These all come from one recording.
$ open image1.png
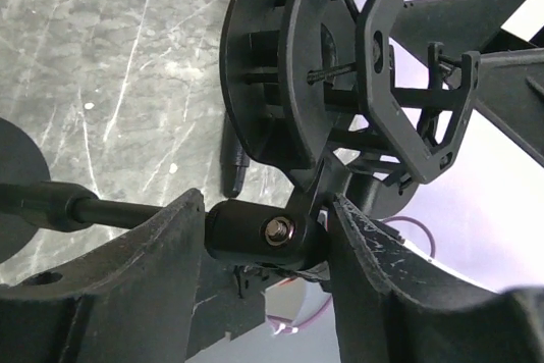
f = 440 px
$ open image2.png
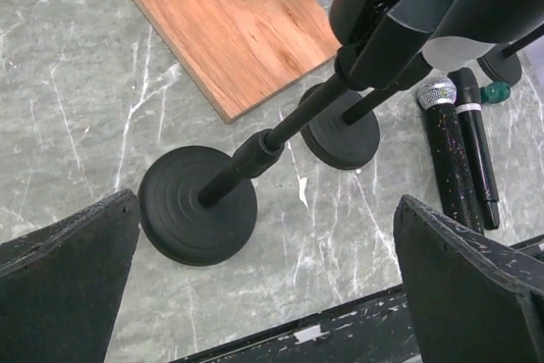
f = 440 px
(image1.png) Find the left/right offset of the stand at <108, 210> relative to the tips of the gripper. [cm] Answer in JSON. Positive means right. {"right_cm": -7.3}
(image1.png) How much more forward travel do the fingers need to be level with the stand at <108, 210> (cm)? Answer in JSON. {"estimate_cm": 2.1}
